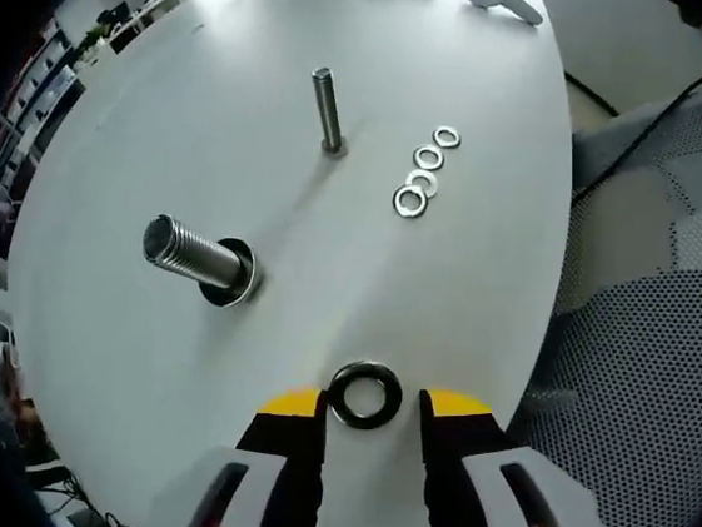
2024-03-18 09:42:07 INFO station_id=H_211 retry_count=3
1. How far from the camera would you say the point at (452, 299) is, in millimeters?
approx. 130 mm
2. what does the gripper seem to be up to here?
picking up a ring to stack on a bolt
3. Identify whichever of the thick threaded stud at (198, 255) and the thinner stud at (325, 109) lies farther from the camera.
the thinner stud
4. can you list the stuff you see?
two upright bolts, several metal rings, gripper jaws, white table, mesh chair
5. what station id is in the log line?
the station id is H_211.
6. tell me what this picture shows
a gripper with yellow-tipped jaws is over a dark ring on a round white table, with two upright bolts and some small washers nearby.
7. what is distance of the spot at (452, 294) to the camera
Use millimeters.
approx. 131 mm
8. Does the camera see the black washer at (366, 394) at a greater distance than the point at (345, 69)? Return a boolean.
false
